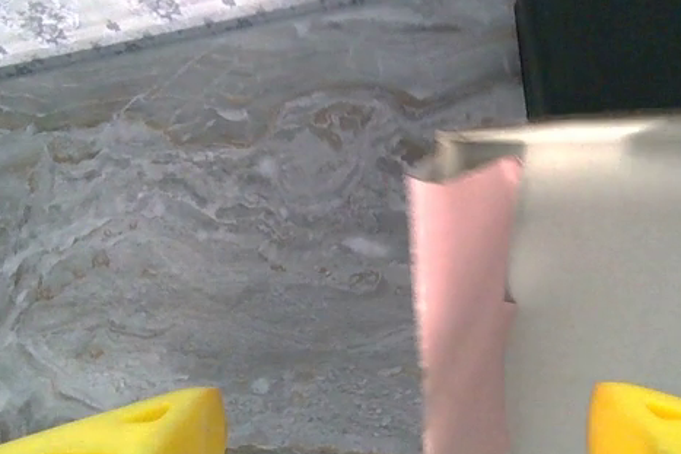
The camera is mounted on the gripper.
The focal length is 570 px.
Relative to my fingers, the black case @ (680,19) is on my right.
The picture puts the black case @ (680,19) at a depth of 0.393 m.
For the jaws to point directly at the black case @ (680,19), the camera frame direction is up.
